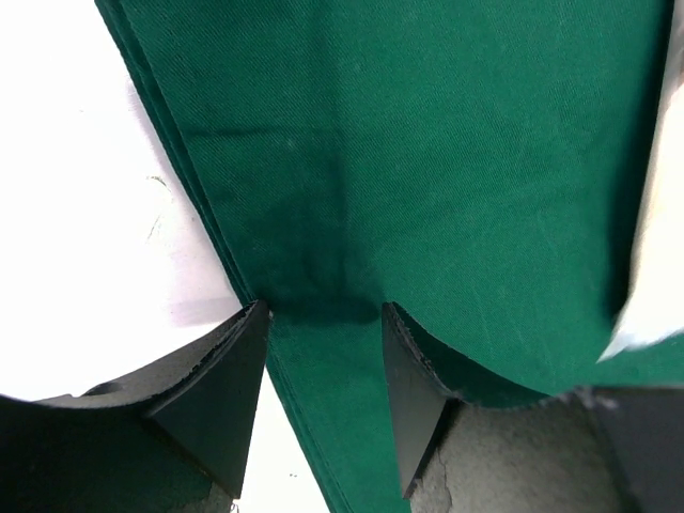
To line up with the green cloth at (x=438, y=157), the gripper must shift right.
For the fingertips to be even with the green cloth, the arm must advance 0.04 meters.
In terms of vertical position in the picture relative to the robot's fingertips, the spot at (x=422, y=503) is further down.
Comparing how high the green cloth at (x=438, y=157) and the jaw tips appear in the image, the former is higher.
